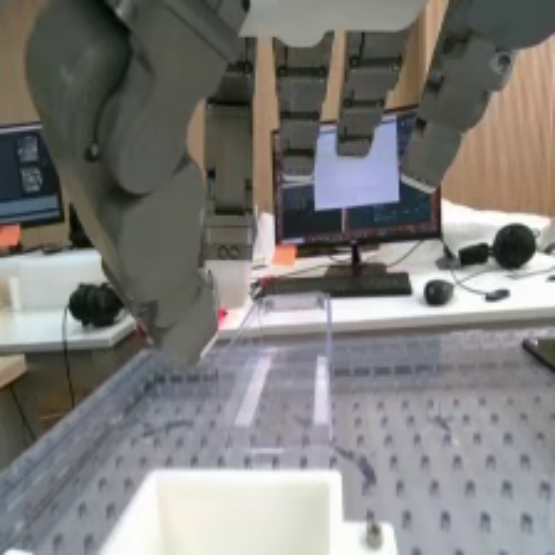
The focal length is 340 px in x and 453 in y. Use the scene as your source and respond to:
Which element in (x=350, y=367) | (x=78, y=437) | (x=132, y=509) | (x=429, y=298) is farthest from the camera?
(x=429, y=298)

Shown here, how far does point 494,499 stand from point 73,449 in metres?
0.359

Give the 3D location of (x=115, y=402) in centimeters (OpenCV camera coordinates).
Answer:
(-19.2, 11.0, 39.1)

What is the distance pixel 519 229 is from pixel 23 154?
1.835 m

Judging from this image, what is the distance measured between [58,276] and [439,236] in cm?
124.1

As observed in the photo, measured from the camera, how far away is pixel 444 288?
79.7 centimetres

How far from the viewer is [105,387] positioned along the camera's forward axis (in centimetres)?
42.2

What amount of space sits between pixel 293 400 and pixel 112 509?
0.179 meters

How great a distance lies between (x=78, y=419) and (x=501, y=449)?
16.09 inches

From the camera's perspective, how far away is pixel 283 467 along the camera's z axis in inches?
10.99

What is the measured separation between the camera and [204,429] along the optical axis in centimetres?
33.4

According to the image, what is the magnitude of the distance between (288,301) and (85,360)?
2.078 ft

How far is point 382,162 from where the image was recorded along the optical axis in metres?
1.079

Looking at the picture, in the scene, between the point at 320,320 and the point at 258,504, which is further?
the point at 320,320

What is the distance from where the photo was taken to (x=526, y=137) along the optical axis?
90.72 inches

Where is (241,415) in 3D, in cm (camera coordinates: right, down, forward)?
(-4.1, 10.7, 34.8)

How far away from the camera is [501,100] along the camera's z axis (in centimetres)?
229.8

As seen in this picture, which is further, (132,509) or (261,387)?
(261,387)

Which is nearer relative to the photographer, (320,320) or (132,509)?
(132,509)

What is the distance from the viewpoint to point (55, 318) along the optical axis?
1049 millimetres

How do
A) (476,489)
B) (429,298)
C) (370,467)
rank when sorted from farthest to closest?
(429,298) > (370,467) > (476,489)

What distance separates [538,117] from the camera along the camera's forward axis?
2286 mm

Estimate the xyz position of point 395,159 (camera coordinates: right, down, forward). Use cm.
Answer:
(36.0, -27.7, 106.9)
